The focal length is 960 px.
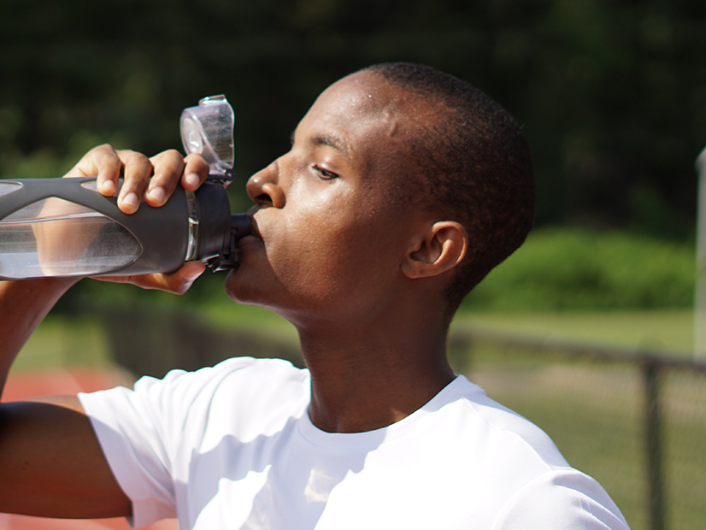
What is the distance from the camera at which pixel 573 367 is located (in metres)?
6.92

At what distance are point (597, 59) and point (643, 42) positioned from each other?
2.69m

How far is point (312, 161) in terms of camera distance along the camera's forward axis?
1.72 m

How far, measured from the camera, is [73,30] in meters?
27.9

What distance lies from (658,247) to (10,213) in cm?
2558

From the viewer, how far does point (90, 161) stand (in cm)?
170

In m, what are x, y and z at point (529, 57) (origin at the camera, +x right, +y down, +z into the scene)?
(5.66, -6.66, 31.12)

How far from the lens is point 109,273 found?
1687mm

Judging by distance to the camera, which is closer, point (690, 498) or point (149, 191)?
point (149, 191)

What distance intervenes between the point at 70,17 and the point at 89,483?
28.1 meters

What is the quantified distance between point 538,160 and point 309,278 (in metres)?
30.1

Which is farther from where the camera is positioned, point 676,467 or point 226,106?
point 676,467

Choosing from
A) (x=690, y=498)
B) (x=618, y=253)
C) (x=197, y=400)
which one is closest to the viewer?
(x=197, y=400)

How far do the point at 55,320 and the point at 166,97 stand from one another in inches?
296

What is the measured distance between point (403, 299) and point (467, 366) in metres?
3.78

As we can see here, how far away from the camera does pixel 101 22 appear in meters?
28.3

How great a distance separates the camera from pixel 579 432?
26.9ft

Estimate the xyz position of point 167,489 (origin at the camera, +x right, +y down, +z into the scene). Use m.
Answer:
(-0.39, 0.47, 1.99)

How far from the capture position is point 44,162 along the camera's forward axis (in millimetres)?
25227

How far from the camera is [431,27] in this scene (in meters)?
30.4

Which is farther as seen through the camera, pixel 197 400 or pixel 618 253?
pixel 618 253

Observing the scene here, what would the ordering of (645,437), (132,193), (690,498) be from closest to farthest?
1. (132,193)
2. (645,437)
3. (690,498)

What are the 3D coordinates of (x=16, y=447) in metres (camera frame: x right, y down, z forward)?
(-0.68, 0.37, 1.92)
